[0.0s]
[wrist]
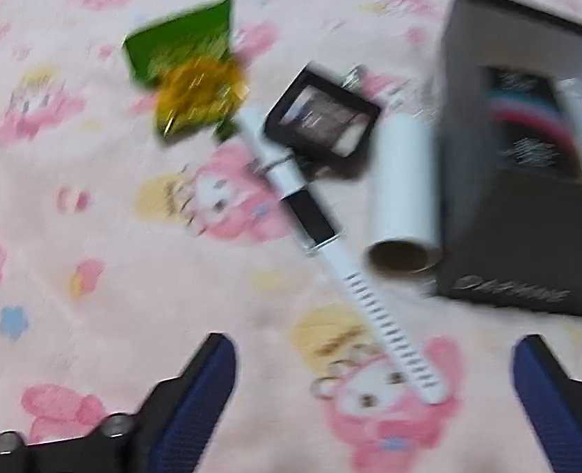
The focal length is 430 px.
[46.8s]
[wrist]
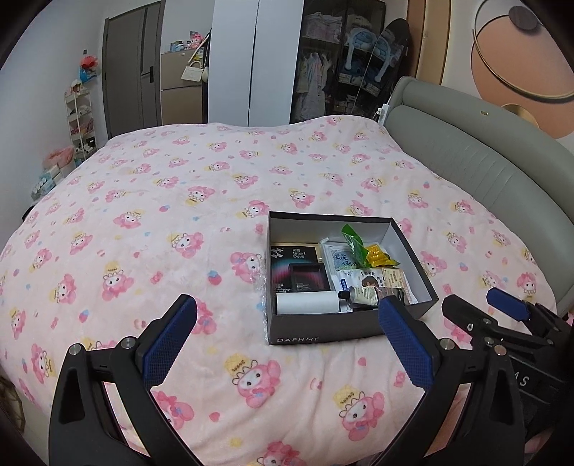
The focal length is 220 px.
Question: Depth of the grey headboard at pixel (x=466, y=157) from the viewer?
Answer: 0.690 metres

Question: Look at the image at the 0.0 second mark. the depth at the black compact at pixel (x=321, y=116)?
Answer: 0.292 metres

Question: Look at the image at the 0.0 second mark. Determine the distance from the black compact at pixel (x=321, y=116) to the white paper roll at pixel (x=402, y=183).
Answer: 0.085 metres

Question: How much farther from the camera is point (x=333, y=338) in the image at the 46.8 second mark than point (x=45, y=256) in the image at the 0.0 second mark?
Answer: 0.120 metres

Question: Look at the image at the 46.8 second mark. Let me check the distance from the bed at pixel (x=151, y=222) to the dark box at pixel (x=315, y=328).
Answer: 0.492 metres

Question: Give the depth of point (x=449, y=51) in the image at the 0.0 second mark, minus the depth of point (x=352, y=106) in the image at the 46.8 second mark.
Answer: -1.589 metres

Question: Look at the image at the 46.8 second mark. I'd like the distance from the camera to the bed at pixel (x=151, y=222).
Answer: 0.521 metres

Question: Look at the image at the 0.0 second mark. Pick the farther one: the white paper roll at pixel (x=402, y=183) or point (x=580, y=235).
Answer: The white paper roll at pixel (x=402, y=183)

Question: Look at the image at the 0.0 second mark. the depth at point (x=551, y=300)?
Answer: 0.226 metres

